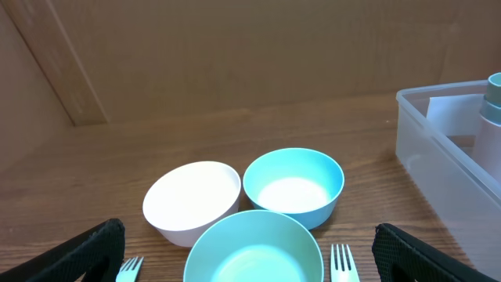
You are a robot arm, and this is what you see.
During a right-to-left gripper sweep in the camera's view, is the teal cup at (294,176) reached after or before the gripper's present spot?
Before.
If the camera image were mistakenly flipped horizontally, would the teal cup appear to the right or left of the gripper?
Left.
